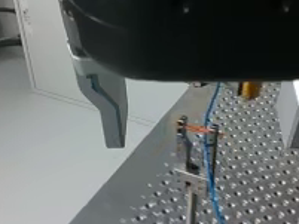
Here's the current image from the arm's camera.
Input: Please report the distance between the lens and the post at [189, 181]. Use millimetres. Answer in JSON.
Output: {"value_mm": 357}
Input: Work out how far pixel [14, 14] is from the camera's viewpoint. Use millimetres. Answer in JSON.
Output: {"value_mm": 2080}
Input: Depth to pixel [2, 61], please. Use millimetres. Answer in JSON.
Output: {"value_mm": 2207}
